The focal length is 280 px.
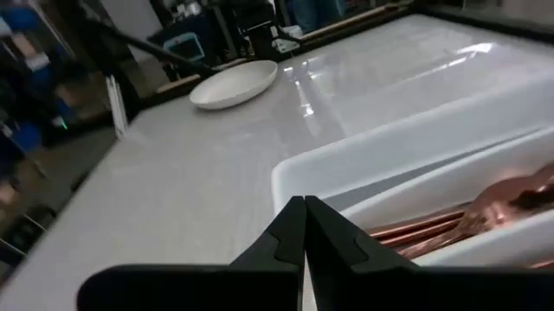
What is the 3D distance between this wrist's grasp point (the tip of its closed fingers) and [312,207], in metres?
0.018

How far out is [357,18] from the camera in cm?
71.7

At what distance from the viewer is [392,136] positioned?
0.821 feet

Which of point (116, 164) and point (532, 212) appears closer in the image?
point (532, 212)

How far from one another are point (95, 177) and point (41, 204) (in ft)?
0.292

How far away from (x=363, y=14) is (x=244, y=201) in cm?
65.2

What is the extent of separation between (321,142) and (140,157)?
0.329 meters

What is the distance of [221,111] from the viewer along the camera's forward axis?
0.546m

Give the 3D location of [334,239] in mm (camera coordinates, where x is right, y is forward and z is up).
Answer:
(14, 69, -21)

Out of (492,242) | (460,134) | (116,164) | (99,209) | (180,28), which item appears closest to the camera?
(492,242)

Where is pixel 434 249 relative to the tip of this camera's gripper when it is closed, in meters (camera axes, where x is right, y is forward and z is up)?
(0.093, 0.074, -0.043)

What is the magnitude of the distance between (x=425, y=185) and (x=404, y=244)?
0.154ft

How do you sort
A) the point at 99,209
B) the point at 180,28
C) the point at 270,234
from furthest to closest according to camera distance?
the point at 180,28 > the point at 99,209 > the point at 270,234

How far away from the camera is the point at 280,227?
0.248 feet

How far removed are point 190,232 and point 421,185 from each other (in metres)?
0.226

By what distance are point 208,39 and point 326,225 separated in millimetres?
2820

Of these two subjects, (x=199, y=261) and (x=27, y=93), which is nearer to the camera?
(x=199, y=261)

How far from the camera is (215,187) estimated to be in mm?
346

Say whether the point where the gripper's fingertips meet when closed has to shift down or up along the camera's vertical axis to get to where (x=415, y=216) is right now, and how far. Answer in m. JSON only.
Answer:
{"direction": "down", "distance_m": 0.027}

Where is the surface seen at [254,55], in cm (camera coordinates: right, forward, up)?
(-5.6, 66.7, 24.2)

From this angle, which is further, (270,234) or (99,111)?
(99,111)

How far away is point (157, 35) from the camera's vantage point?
98.75 inches

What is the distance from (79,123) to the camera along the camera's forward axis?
75.1cm

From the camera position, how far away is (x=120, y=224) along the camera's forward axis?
1.143 feet

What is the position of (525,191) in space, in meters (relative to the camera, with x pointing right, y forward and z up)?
(0.163, 0.183, -0.023)

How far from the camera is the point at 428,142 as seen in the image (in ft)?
0.836

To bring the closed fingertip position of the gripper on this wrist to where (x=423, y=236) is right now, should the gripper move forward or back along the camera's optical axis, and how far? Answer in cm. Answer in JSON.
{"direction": "forward", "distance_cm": 8.4}
